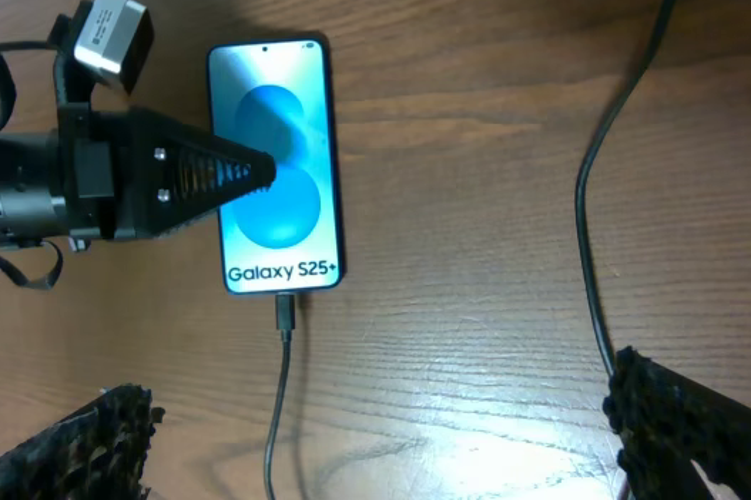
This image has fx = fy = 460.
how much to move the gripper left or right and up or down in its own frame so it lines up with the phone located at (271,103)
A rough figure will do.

0.06 m to the left / 0.03 m up

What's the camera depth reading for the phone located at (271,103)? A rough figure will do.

0.30 m

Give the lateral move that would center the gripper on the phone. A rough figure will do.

0.06 m to the left

